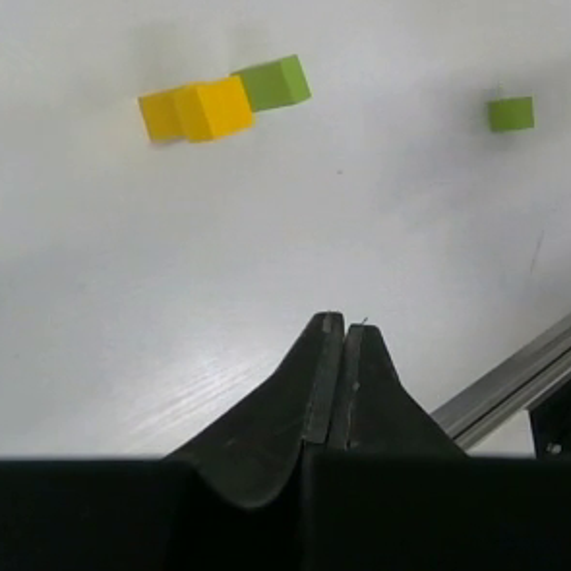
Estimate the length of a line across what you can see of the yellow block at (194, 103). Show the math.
True size ≈ 2.7 cm
Edges: (189, 84), (204, 140)
Apparent size = √((204 - 189)² + (140 - 84)²) = 58 px
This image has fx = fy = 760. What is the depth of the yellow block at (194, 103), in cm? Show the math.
Distance = focal length · true size / apparent size = 760 · 2.7 / 58 = 35.4 cm
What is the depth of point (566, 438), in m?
0.68
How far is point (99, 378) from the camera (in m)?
0.40
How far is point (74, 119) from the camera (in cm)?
38.4
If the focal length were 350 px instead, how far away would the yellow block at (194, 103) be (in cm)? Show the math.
Distance = focal length · true size / apparent size = 350 · 2.7 / 58 = 16.3 cm
